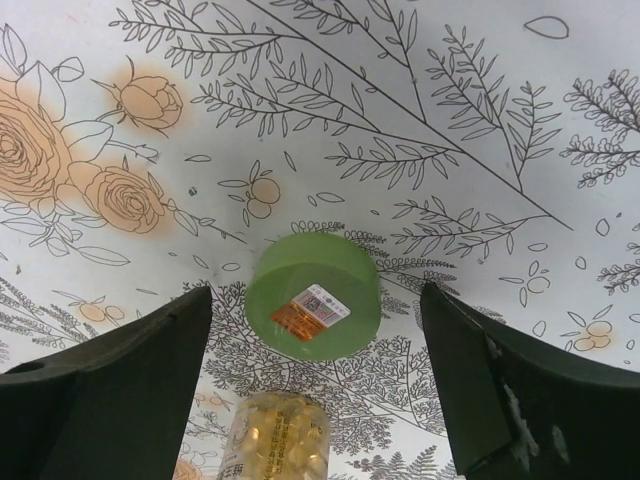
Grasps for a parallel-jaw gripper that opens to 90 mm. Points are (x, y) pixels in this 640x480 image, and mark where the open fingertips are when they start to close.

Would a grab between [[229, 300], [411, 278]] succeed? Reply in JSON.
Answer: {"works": true}

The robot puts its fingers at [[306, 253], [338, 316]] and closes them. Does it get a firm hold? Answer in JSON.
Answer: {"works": false, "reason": "too_narrow"}

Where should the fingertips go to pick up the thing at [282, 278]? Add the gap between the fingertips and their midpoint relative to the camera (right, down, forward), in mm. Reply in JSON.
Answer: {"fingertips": [[225, 275], [406, 302]], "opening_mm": 70, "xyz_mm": [-2, 17, 151]}

